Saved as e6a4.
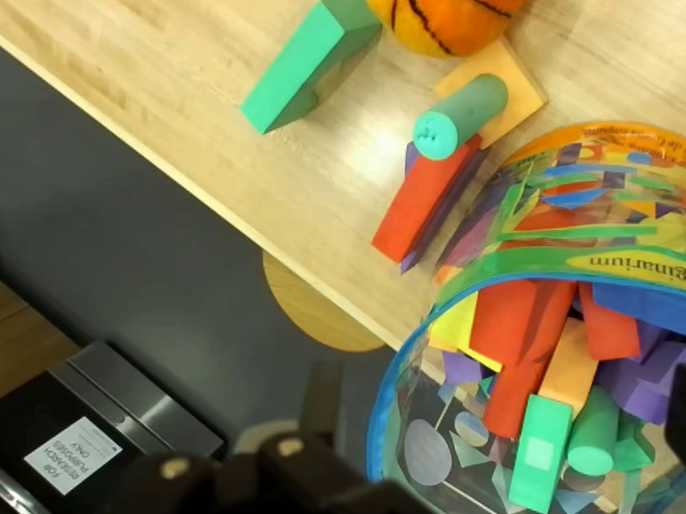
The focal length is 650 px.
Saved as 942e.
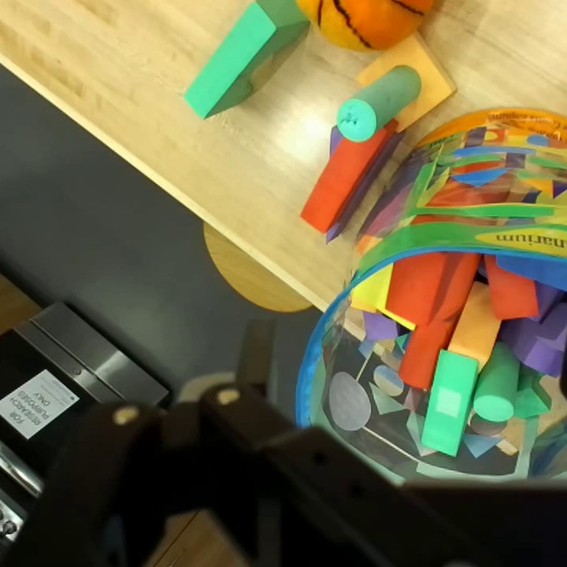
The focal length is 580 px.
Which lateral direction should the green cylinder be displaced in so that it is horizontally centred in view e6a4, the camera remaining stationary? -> Left
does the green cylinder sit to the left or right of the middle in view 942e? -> Right
